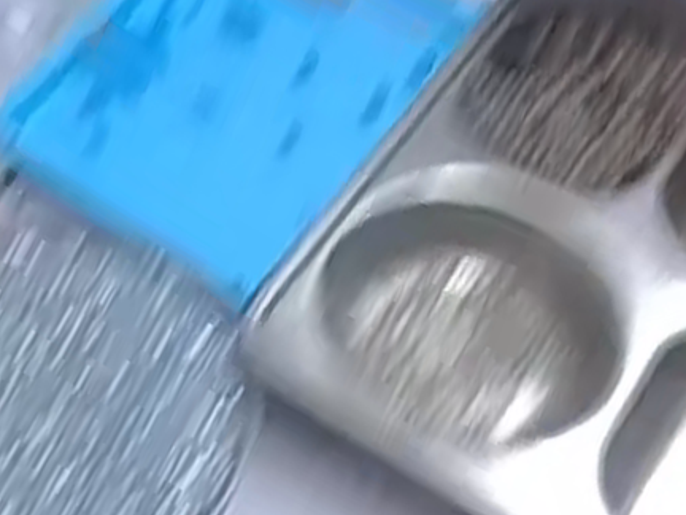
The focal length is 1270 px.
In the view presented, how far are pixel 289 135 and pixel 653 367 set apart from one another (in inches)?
6.16

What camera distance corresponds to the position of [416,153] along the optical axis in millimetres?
451

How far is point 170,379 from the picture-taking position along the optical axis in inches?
16.47

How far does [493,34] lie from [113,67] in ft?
0.479

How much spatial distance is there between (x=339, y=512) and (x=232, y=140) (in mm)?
148

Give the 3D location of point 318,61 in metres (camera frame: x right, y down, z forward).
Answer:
(-0.010, -0.076, 0.493)

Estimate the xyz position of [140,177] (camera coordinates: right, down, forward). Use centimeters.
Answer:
(-7.6, -3.0, 47.0)

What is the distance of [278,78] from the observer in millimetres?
489

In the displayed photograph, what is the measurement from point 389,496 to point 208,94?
17.1 centimetres

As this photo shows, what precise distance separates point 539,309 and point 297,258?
3.50 inches

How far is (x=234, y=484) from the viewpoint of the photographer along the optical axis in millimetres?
405

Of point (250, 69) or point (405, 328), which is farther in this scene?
point (250, 69)

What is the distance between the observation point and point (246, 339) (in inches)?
16.37

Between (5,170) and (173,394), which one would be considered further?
(5,170)

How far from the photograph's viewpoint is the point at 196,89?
48.6 centimetres

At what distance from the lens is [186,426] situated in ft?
1.351

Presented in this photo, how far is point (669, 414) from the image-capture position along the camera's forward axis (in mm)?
421

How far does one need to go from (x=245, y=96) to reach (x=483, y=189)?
0.102 meters

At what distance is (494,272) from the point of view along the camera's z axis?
0.459 metres

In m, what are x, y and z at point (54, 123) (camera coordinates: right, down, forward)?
(-0.110, -0.051, 0.478)
